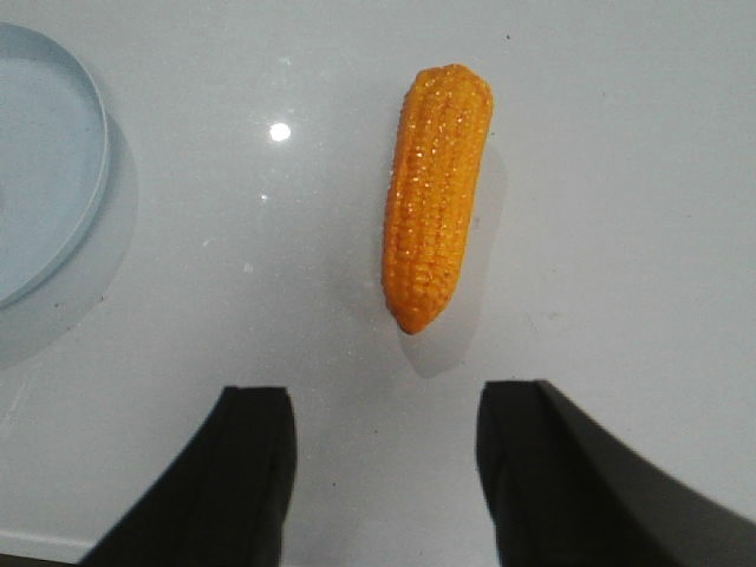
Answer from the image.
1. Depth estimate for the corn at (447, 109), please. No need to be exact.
Estimated at 28 centimetres.
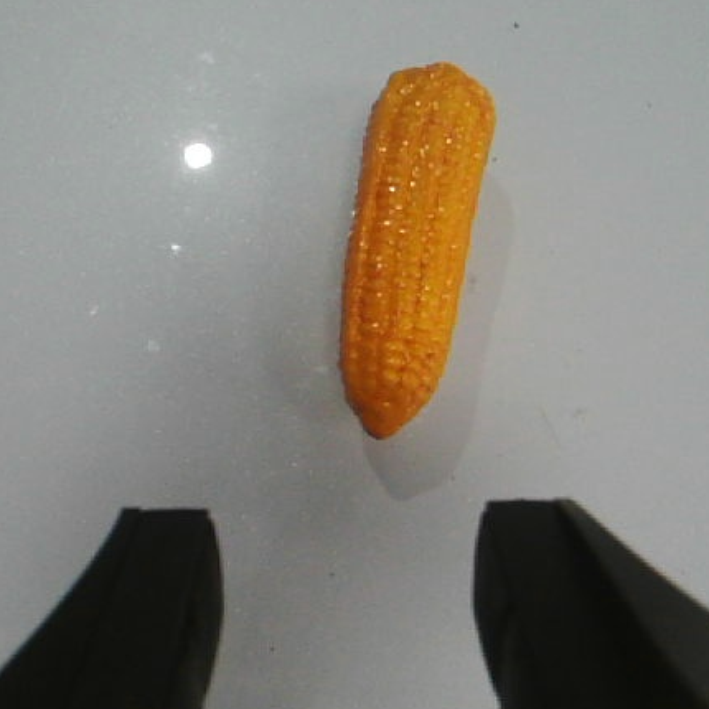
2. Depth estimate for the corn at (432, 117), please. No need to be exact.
Estimated at 28 centimetres.
